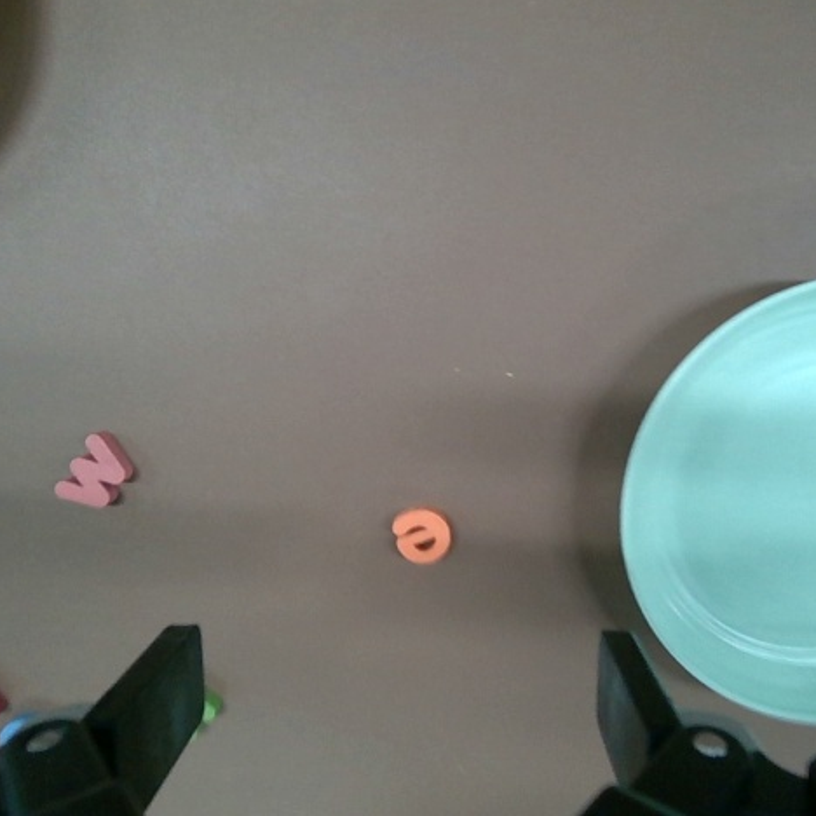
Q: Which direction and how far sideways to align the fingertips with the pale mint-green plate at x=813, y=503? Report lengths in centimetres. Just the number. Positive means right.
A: +17.6
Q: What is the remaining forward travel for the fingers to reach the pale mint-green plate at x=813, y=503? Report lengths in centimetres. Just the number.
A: 13.8
